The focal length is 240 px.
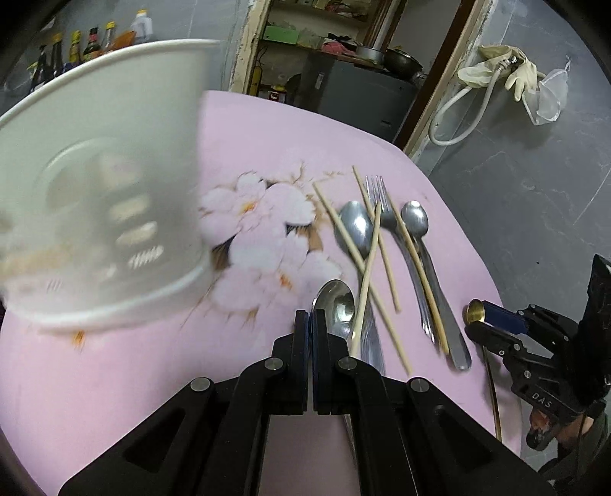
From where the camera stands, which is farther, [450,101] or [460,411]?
[450,101]

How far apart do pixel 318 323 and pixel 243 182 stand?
5.97 inches

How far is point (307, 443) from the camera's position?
3.67 inches

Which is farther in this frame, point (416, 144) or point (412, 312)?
point (416, 144)

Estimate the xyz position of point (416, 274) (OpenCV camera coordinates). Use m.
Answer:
(0.097, 0.015, 0.190)

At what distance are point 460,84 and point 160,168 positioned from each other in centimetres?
93.3

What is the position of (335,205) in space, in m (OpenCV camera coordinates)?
(0.027, -0.050, 0.220)

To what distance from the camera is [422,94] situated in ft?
2.29

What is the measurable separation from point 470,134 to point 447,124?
4.16 inches

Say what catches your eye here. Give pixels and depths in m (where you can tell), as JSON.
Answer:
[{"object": "pink-clothed worktop", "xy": [134, 380], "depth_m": 0.086}, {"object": "white slotted plastic caddy", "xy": [103, 191]}]

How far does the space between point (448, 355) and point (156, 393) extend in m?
0.20

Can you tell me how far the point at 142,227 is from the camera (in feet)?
0.24

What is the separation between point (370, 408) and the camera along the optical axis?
0.182 feet

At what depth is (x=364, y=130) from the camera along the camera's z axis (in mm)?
1094

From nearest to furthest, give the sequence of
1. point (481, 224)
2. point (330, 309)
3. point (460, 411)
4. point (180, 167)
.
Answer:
point (460, 411), point (180, 167), point (330, 309), point (481, 224)

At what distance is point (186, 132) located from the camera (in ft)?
0.21

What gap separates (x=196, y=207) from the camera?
0.10 m

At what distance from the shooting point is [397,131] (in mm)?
1112
